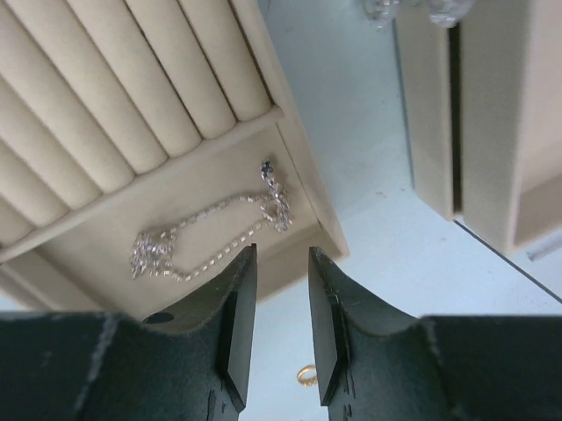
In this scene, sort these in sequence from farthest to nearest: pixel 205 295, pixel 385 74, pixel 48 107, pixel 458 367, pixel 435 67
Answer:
pixel 385 74
pixel 435 67
pixel 48 107
pixel 205 295
pixel 458 367

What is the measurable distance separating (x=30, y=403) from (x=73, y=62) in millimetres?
117

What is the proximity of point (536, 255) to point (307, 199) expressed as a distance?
109 millimetres

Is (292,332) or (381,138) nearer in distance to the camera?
(381,138)

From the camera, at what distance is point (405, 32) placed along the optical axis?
5.68 inches

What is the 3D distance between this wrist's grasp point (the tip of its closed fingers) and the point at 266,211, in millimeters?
34

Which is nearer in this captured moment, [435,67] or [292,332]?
[435,67]

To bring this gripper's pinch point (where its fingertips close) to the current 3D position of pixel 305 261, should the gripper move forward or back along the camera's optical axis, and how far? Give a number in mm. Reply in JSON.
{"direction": "forward", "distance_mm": 33}

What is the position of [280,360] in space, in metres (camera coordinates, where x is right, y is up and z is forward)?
(-0.003, -0.111, 0.257)

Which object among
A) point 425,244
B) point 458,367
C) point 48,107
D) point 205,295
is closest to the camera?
point 458,367

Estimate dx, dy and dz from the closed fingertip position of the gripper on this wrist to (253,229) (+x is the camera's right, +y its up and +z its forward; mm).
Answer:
(-15, 8, 32)

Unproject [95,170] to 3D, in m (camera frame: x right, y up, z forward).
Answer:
(-0.073, 0.016, 0.131)

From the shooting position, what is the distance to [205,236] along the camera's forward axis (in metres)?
0.175

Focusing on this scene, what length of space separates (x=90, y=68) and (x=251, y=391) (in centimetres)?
24.8

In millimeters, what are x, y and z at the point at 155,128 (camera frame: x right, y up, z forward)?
(-49, 32, 131)

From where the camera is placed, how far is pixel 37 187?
0.420 feet

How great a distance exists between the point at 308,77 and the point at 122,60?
0.077m

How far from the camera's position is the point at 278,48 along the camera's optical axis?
5.64 inches

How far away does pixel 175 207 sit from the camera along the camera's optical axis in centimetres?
16.1

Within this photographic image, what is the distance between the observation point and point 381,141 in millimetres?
184

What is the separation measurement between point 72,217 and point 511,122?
16.8 centimetres

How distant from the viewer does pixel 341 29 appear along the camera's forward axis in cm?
14.7

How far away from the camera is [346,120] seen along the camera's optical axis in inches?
6.73

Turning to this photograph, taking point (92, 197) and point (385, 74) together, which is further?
point (385, 74)

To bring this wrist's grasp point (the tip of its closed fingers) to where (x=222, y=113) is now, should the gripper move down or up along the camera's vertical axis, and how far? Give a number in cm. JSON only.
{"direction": "up", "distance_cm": 5.6}

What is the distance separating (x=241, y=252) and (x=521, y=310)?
1.119ft

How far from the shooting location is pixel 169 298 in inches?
7.38
